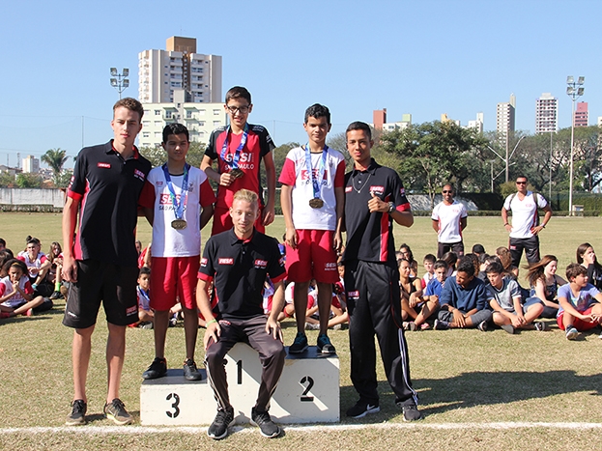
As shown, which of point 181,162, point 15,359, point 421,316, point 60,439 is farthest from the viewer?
point 421,316

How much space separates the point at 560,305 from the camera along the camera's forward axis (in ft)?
27.9

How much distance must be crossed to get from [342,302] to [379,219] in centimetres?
442

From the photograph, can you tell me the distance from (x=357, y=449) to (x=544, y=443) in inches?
53.0

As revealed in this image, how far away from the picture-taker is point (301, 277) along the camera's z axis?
548 cm

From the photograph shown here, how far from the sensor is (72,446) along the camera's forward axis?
14.3ft

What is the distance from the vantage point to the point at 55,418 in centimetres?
496

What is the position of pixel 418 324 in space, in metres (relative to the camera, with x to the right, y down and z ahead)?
(1.67, 1.41, 8.87)

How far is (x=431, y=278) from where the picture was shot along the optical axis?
33.5 feet

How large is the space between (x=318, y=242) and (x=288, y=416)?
4.84 ft

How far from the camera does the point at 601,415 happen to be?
5060 mm

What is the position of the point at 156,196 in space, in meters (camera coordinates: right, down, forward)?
(-1.23, -0.25, 5.23)

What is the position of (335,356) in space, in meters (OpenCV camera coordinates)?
(0.29, 1.09, 5.18)

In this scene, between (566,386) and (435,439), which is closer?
(435,439)

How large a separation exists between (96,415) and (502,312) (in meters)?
5.79

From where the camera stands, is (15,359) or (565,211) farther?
(565,211)

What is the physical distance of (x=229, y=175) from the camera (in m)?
5.39

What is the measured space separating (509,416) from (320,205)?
2320 mm

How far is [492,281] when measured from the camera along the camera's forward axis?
30.4ft

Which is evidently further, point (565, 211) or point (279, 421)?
point (565, 211)

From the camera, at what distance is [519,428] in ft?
15.6

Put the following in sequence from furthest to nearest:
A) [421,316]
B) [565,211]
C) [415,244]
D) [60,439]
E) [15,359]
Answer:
[565,211] > [415,244] > [421,316] > [15,359] > [60,439]

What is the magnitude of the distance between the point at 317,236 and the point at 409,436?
181 centimetres
